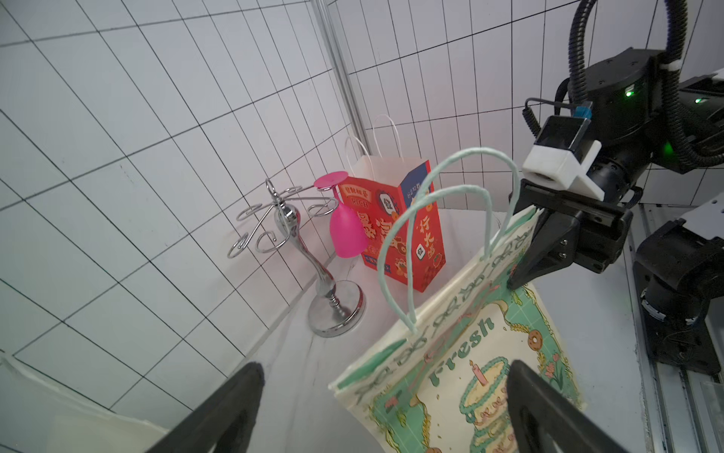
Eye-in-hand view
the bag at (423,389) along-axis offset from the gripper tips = 7.4 centimetres.
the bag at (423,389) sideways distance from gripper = Right 4.2 centimetres.
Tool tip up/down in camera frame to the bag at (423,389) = Down.
